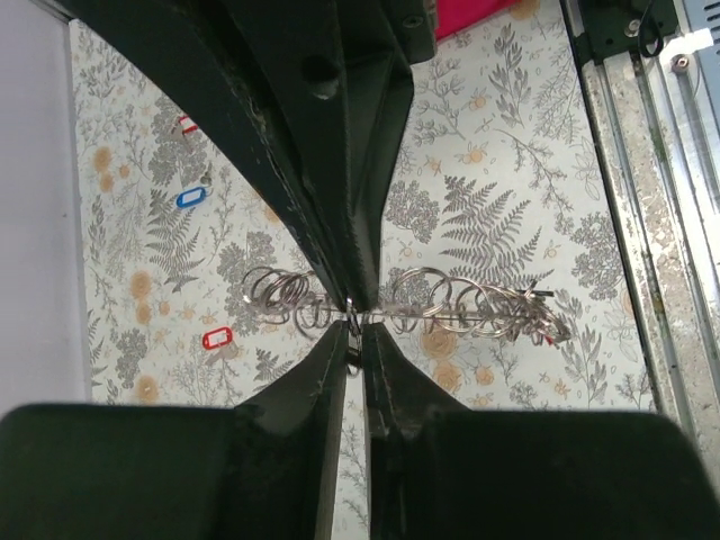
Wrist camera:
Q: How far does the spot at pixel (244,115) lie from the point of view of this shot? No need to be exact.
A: approx. 10cm
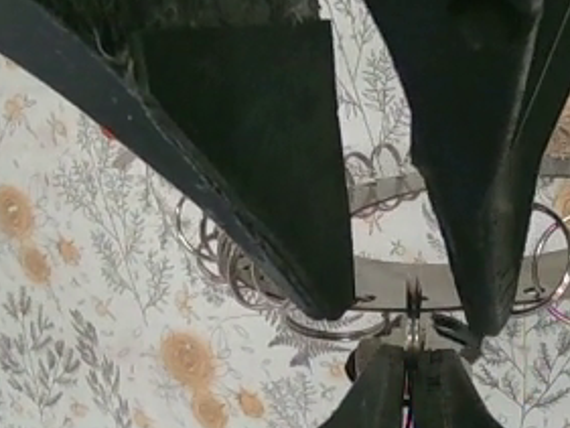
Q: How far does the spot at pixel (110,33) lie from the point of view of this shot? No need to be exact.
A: approx. 10cm
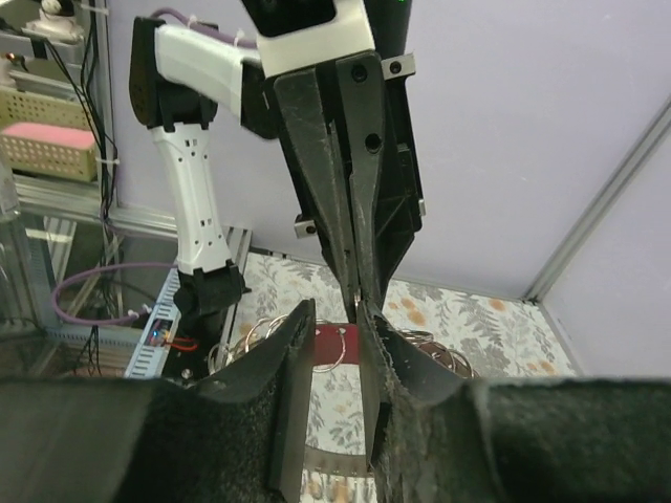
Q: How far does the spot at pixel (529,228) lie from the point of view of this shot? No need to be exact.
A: approx. 94cm
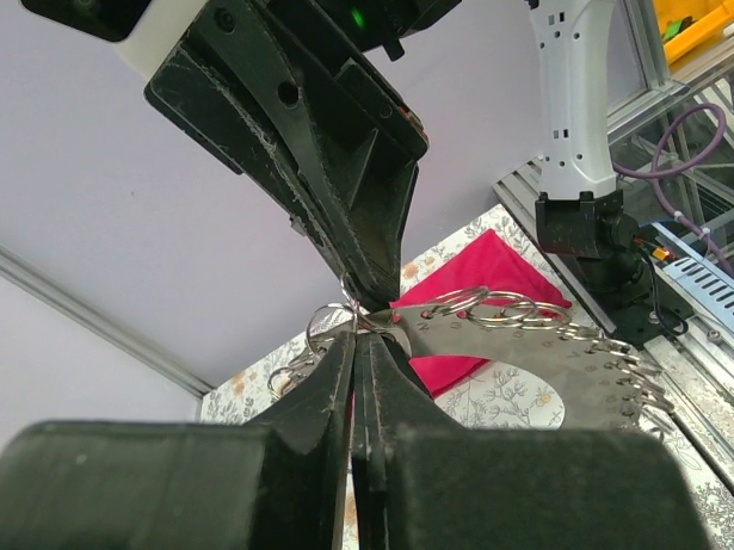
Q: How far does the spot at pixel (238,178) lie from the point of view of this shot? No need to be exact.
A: approx. 76cm
